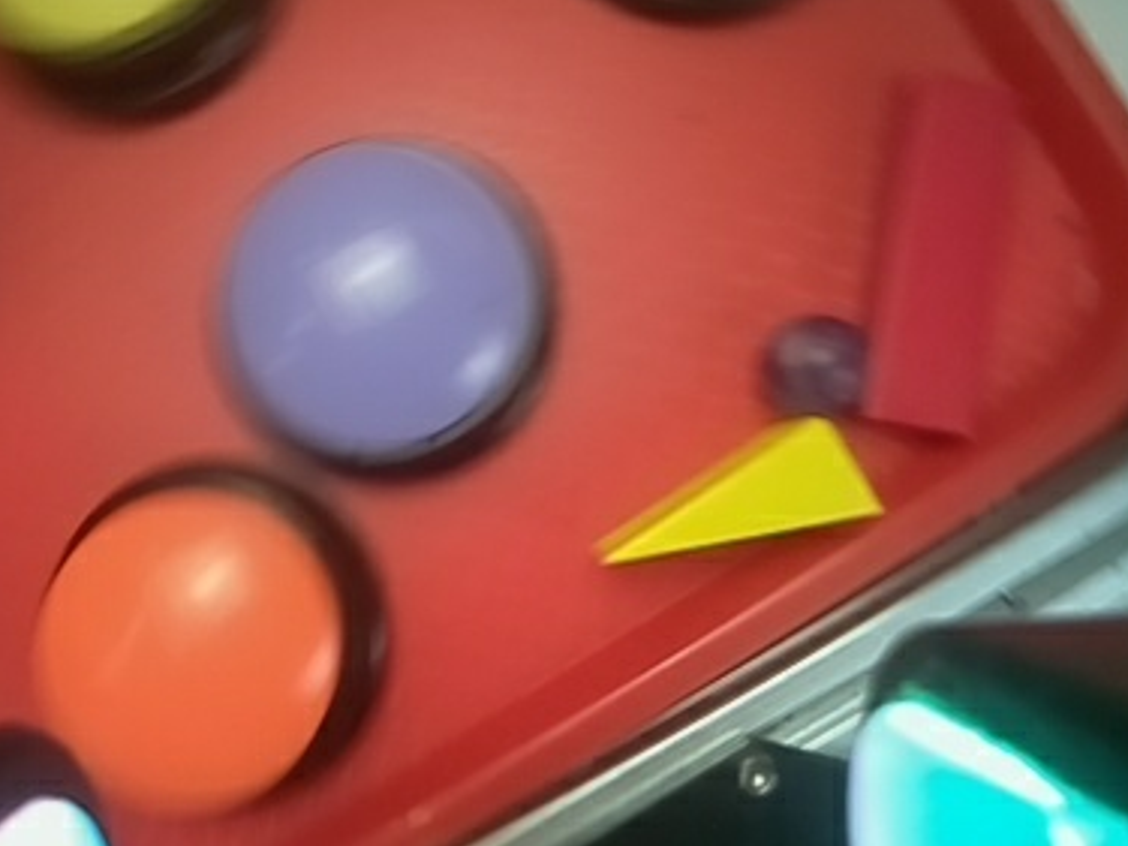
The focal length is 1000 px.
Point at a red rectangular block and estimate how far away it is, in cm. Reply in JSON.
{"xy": [946, 254], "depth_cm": 25.0}
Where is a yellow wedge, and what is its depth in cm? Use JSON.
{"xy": [747, 501], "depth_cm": 23.1}
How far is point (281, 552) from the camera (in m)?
0.231
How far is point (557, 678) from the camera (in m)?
0.254
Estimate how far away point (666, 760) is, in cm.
24.2
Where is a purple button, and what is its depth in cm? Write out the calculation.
Pixel: (386, 296)
Edge pixels: (385, 143), (385, 471)
Size in the image = 471 - 143 = 328 px
True size ≈ 7.9 cm
Depth = focal length × true size / size in the image = 1000 × 7.9 / 328 = 24.1 cm
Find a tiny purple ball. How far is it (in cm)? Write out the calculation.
Pixel: (810, 359)
Edge pixels: (765, 361), (864, 371)
Size in the image = √((864 - 765)² + (371 - 361)²) = 100 px
True size ≈ 2.4 cm
Depth = focal length × true size / size in the image = 1000 × 2.4 / 100 = 24.0 cm
